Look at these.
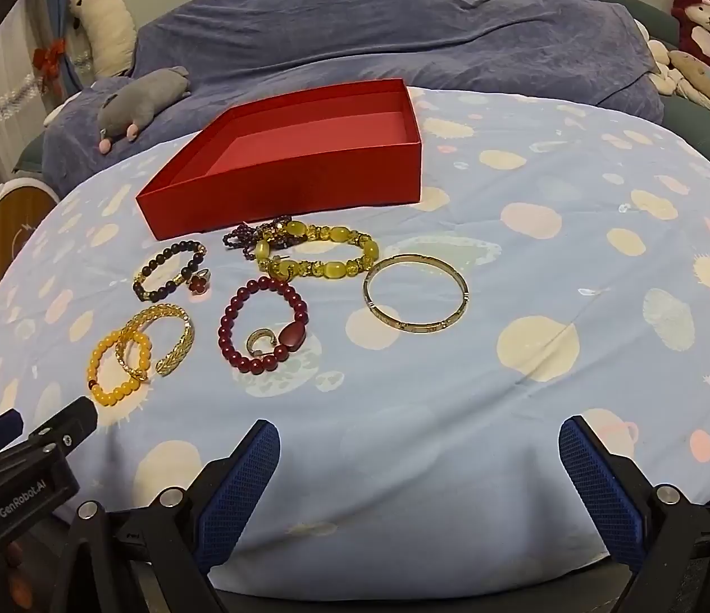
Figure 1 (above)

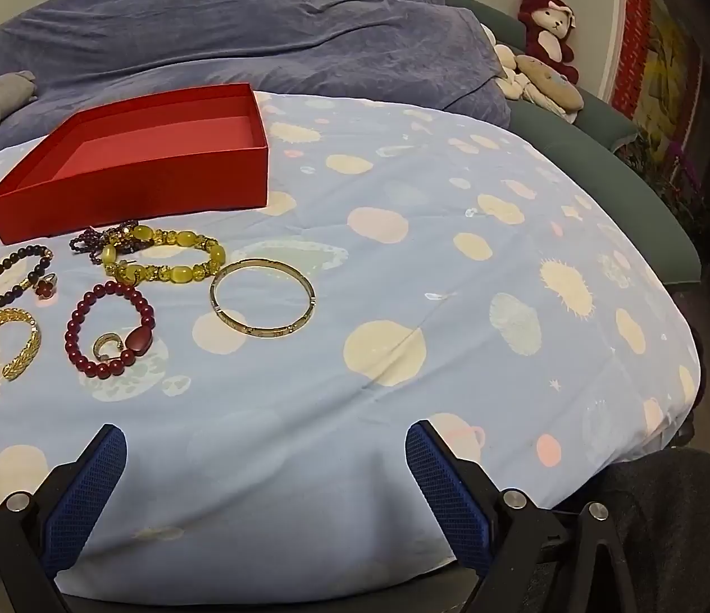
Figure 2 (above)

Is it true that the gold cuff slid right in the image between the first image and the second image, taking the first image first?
no
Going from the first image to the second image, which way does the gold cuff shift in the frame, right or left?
left
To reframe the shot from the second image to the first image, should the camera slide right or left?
left
